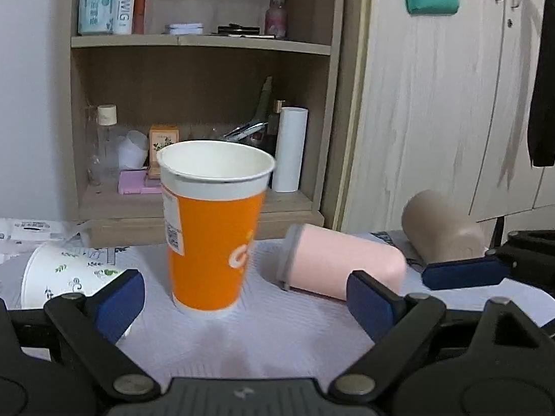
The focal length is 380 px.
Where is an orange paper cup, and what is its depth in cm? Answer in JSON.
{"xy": [212, 182], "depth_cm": 24.3}
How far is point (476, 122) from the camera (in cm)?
71.2
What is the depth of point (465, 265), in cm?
19.5
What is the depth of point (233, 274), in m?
0.289
